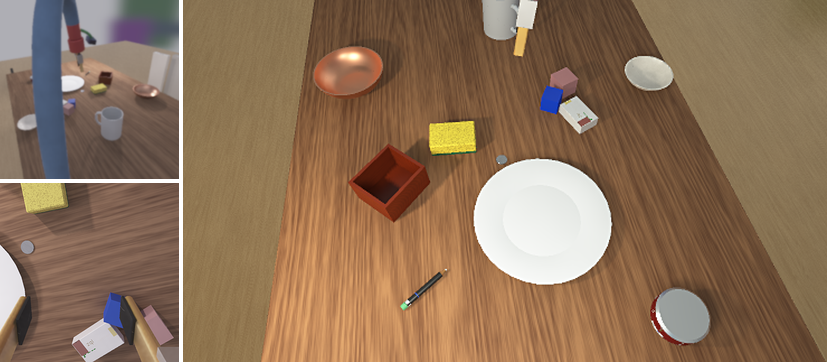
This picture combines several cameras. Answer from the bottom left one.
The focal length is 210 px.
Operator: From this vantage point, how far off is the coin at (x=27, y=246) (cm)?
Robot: 34.7
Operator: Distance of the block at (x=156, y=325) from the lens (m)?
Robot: 0.316
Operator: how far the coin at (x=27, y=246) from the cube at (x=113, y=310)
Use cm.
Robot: 17.6
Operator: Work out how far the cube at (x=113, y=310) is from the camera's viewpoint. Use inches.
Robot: 12.6
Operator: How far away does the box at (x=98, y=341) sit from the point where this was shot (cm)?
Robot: 34.8
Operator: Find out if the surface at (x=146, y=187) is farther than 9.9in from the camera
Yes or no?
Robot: Yes
